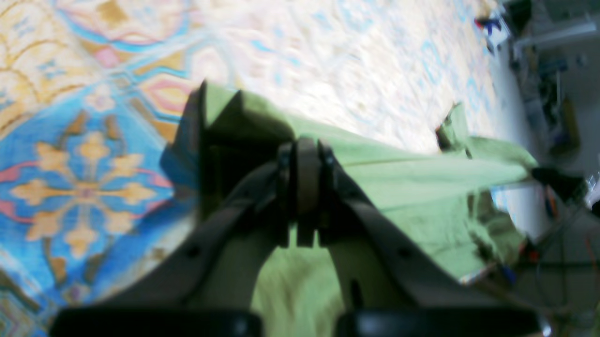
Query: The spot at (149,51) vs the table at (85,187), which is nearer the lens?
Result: the table at (85,187)
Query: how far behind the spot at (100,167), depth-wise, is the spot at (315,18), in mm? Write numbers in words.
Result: one hundred thirty-nine millimetres
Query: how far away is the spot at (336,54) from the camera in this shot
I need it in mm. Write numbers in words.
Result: two hundred ninety-seven millimetres
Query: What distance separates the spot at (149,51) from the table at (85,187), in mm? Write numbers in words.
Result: ninety-three millimetres
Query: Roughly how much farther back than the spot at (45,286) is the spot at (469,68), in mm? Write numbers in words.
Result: five hundred twenty-six millimetres
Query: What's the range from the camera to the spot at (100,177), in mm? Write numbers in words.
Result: one hundred forty millimetres
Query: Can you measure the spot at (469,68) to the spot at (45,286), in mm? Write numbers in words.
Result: eight hundred twenty-three millimetres
